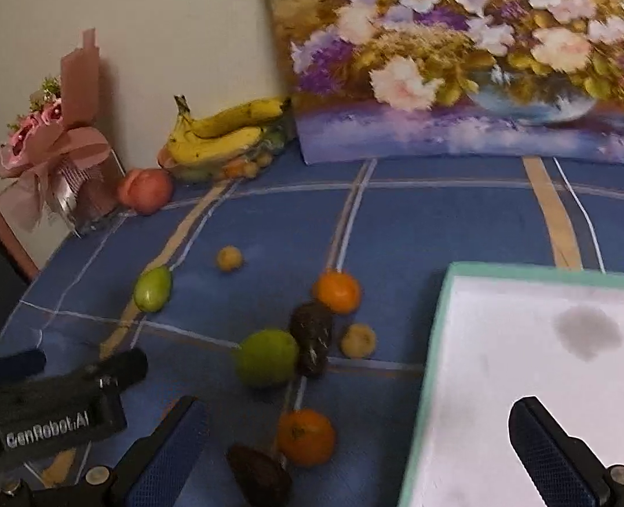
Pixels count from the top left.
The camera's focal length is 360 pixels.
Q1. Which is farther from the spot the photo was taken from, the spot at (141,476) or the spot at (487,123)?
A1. The spot at (487,123).

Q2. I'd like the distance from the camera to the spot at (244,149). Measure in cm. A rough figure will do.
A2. Approximately 48 centimetres.

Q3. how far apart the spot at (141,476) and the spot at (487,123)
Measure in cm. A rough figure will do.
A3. Approximately 46 centimetres.

